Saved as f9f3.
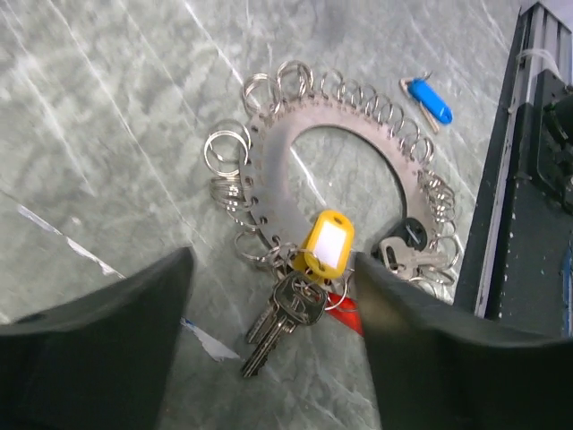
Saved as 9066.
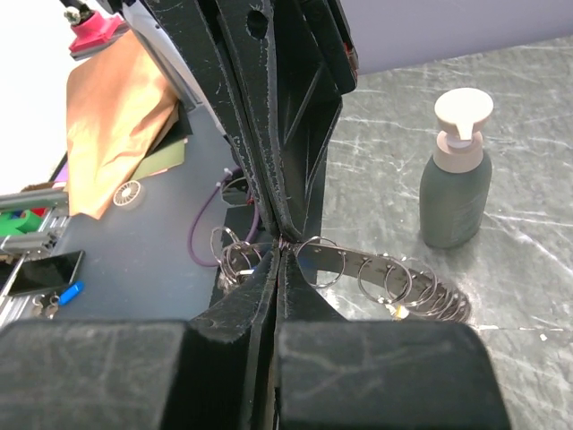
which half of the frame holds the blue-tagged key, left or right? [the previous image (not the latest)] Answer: right
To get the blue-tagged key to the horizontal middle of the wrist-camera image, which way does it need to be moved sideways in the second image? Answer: right
